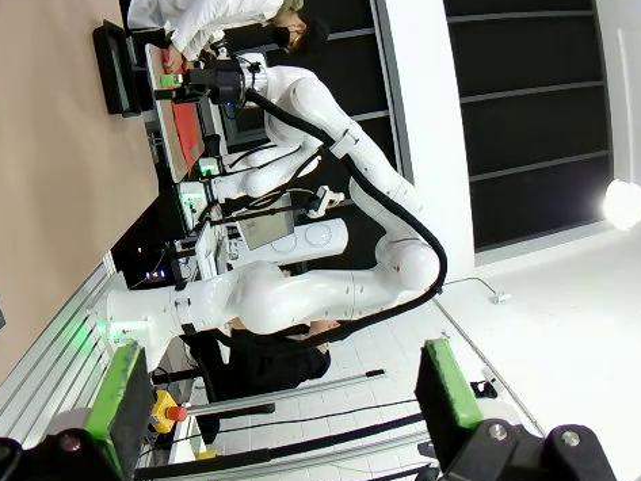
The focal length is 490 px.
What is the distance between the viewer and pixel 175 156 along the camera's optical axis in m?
2.06

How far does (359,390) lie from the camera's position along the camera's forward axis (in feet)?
13.23

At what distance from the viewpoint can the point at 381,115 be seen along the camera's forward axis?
4900 mm

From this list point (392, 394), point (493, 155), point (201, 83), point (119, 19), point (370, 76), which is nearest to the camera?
point (201, 83)

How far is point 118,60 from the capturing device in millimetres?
860

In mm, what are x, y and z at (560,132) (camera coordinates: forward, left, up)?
(5159, -2807, 1219)

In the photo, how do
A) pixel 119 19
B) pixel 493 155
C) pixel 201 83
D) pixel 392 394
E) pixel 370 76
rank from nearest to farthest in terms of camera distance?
pixel 201 83, pixel 119 19, pixel 392 394, pixel 370 76, pixel 493 155

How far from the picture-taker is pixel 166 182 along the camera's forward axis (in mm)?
1969

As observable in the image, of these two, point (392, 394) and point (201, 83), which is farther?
point (392, 394)

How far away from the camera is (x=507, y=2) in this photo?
180.46 inches

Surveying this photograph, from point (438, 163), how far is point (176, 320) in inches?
169.17

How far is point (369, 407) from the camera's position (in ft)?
12.56

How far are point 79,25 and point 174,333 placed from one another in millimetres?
654

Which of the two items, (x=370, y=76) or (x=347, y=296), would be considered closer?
(x=347, y=296)

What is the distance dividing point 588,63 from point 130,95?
565.2 cm

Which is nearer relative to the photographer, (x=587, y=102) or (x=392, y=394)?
(x=392, y=394)

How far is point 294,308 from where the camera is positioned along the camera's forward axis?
3.172 feet

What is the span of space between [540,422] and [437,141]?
2.88 m

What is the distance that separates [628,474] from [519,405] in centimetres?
104.7

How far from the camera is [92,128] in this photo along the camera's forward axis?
71.5 centimetres

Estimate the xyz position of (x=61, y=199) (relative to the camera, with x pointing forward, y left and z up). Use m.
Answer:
(0.556, 0.324, 0.049)

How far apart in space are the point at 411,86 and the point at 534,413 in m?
3.17

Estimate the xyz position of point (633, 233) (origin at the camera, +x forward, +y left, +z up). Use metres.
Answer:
(5.248, -3.894, 0.035)
